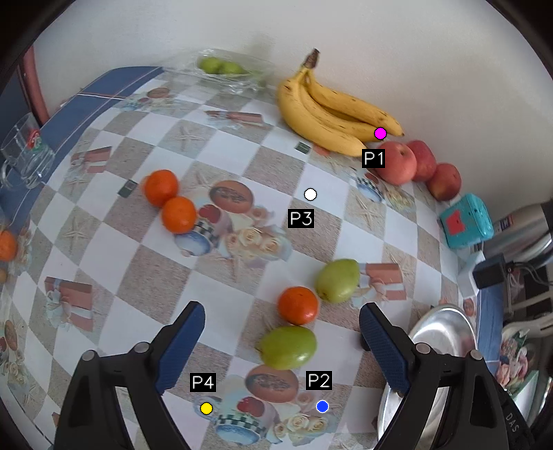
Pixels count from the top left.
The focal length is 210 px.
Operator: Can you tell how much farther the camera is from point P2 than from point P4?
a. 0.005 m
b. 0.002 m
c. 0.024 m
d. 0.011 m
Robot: c. 0.024 m
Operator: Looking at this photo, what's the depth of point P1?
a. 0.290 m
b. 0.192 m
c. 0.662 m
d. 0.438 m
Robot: a. 0.290 m
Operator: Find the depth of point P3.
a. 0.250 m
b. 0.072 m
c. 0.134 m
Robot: a. 0.250 m
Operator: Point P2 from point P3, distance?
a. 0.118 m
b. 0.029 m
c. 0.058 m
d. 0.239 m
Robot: d. 0.239 m
